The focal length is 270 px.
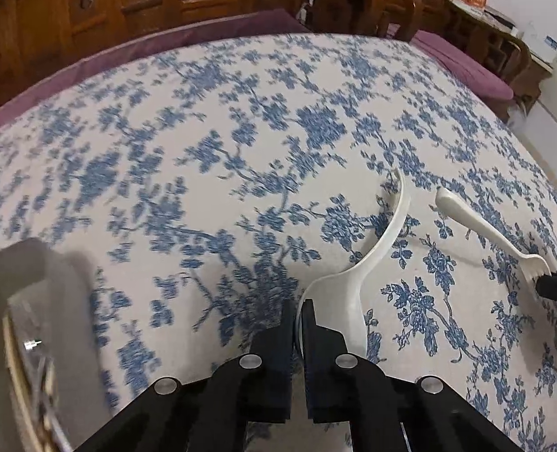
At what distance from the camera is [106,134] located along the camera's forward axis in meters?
0.258

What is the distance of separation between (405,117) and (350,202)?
0.168m

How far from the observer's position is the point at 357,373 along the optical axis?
0.069 m

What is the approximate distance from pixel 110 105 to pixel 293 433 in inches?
15.90

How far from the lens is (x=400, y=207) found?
0.209 metres

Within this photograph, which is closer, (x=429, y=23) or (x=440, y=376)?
(x=440, y=376)

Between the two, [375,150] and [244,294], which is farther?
[375,150]

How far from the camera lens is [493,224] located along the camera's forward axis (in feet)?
0.699

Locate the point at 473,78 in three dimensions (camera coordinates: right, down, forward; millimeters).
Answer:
(641, -515, 649)

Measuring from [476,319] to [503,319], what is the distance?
3.4cm

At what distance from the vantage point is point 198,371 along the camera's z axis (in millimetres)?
145

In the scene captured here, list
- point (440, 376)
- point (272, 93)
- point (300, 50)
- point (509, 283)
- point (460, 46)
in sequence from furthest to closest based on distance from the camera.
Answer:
1. point (460, 46)
2. point (300, 50)
3. point (272, 93)
4. point (509, 283)
5. point (440, 376)

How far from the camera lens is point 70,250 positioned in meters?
0.183

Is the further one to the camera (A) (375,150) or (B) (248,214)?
(A) (375,150)

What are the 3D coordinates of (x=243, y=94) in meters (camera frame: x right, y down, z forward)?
(-0.043, -0.154, 0.293)

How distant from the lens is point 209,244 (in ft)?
0.626

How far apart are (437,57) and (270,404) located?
0.996 meters

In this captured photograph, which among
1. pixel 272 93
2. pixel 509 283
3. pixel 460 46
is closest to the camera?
pixel 509 283

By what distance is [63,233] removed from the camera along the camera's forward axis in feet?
0.625

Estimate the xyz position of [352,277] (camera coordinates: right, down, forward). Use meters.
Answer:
(0.049, 0.034, 0.176)

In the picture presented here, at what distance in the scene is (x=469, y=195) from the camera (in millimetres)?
230

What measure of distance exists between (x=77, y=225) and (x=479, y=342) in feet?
1.138

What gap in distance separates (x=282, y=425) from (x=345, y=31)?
814mm
